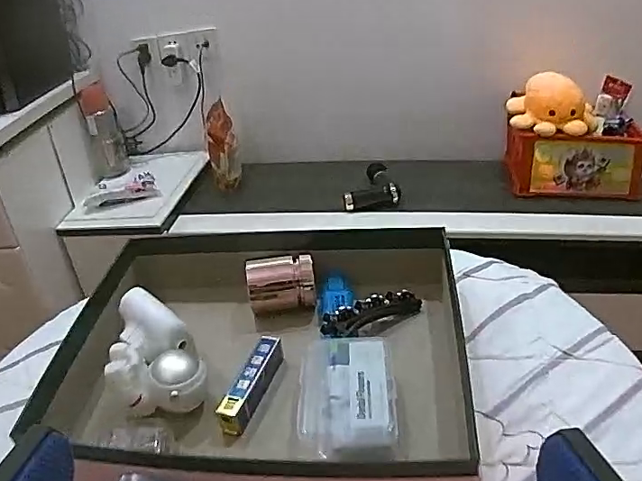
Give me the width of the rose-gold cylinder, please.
Approx. 5.3 cm
